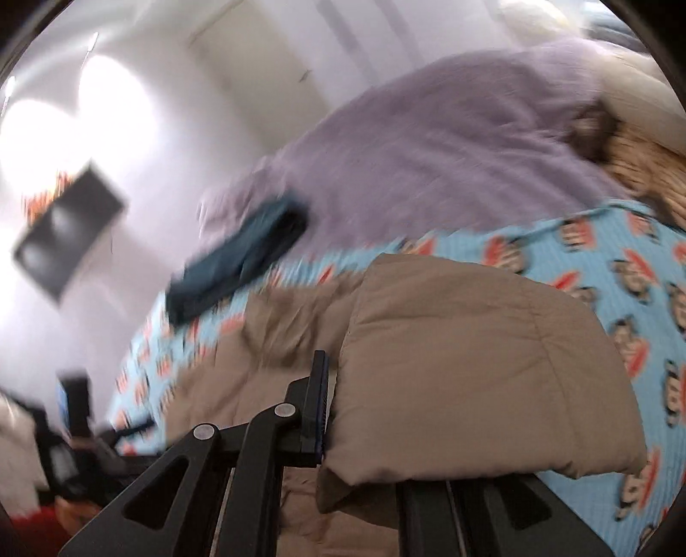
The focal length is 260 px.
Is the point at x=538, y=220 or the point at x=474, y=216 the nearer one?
The point at x=538, y=220

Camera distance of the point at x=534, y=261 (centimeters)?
27.9 centimetres

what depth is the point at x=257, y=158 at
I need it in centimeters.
219.9 centimetres

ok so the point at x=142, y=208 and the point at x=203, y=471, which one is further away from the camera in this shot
The point at x=142, y=208

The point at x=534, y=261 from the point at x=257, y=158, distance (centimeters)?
249.4 centimetres

